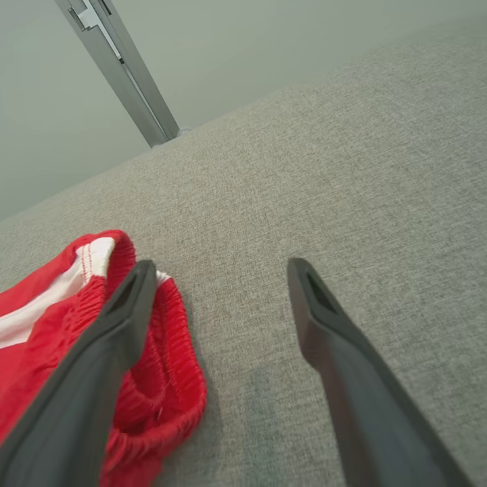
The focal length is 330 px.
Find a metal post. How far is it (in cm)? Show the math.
Position in the image: (122, 68)
Edge pixels: (104, 76), (138, 53)
Apparent span = √((138 − 104)² + (76 − 53)²) = 41 px
Physical span ≈ 6.7 cm
Depth = focal length × physical span / apparent span = 330 × 6.7 / 41 = 53.9 cm
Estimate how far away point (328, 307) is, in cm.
8.5
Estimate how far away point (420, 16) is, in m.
0.530
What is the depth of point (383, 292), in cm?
14.2
